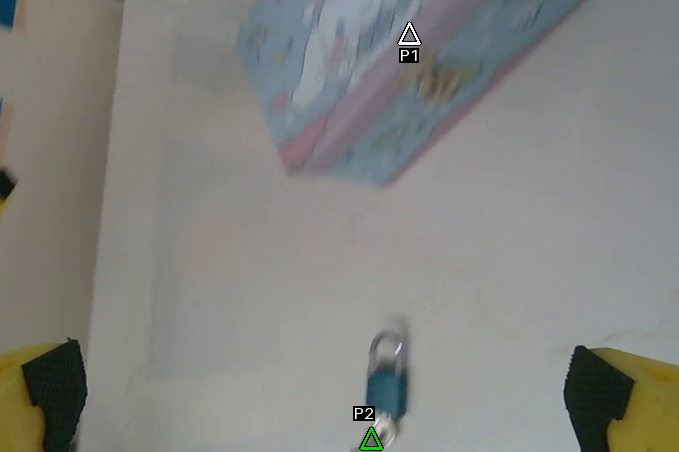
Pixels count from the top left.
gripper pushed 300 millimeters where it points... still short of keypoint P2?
Nope.
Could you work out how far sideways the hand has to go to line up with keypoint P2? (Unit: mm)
29 millimeters to the right.
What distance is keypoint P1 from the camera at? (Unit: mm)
217 millimeters.
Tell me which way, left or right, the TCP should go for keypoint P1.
Right.
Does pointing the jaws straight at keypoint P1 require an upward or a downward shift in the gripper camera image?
Up.
